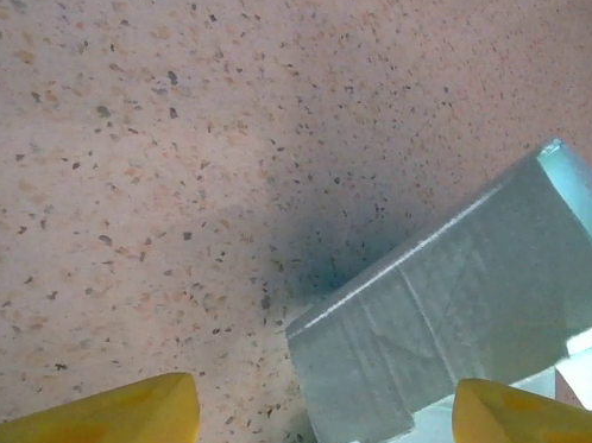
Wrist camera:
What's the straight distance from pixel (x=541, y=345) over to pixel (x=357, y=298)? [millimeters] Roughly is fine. 52 millimeters.
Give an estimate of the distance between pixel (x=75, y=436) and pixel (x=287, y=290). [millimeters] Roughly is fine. 110 millimeters.
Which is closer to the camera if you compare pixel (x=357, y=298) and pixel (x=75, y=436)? Pixel (x=75, y=436).
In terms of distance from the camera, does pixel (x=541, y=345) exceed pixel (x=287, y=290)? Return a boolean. False
